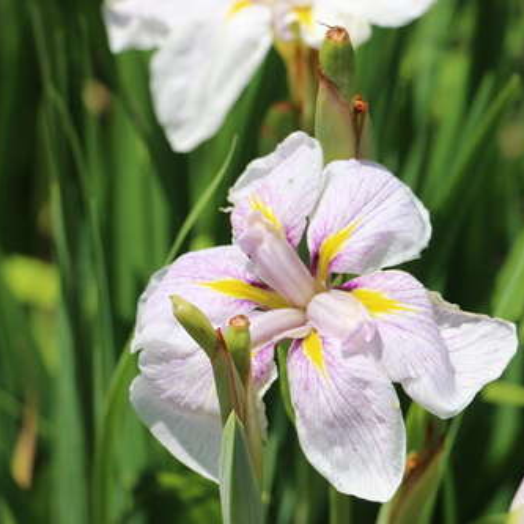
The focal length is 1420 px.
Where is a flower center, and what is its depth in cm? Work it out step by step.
Location: (277, 262)
Endpoints: (249, 214), (307, 304)
Apparent span = sqrt((307 - 249)^2 + (304 - 214)^2) = 107 px
Physical span ≈ 3.8 cm
Distance = focal length * physical span / apparent span = 1420 * 3.8 / 107 = 50.4 cm
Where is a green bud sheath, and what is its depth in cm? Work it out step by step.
Location: (249, 387)
Endpoints: (236, 315), (260, 487)
Apparent span = sqrt((260 - 236)^2 + (487 - 315)^2) = 174 px
Physical span ≈ 5.3 cm
Distance = focal length * physical span / apparent span = 1420 * 5.3 / 174 = 43.3 cm
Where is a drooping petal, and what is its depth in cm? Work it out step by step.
Location: (346, 419)
Endpoints: (307, 337), (386, 499)
Apparent span = sqrt((386 - 307)^2 + (499 - 337)^2) = 180 px
Physical span ≈ 5.9 cm
Distance = focal length * physical span / apparent span = 1420 * 5.9 / 180 = 46.5 cm
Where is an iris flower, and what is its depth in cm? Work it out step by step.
Location: (317, 321)
Endpoints: (140, 302), (515, 340)
Apparent span = sqrt((515 - 140)^2 + (340 - 302)^2) = 377 px
Physical span ≈ 13.1 cm
Distance = focal length * physical span / apparent span = 1420 * 13.1 / 377 = 49.3 cm
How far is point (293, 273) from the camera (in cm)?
50.5
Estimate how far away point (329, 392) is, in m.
0.473
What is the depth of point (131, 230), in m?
0.779
